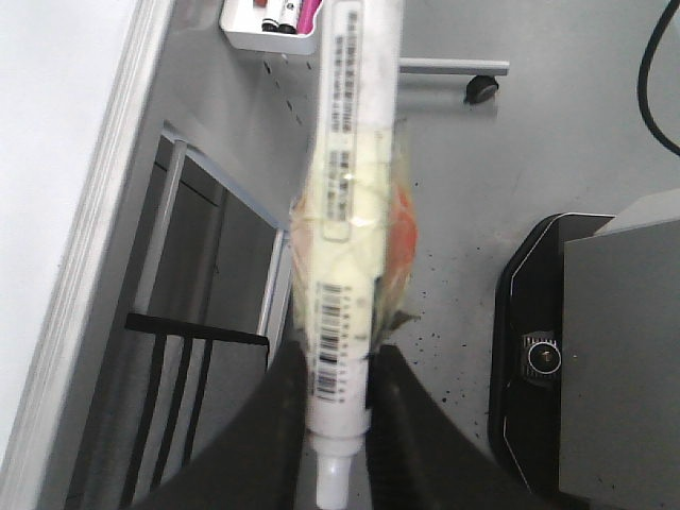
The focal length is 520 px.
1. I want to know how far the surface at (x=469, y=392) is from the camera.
Around 98.3 cm.
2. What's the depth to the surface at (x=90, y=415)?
33.6 cm.
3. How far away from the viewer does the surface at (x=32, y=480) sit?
It's about 24.4 cm away.
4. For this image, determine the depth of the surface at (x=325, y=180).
Approximately 9.5 cm.
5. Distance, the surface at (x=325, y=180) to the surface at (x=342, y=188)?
About 0.4 cm apart.
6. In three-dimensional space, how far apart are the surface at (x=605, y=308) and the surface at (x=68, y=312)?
Approximately 65.3 cm.
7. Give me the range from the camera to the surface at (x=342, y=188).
Approximately 9.4 cm.
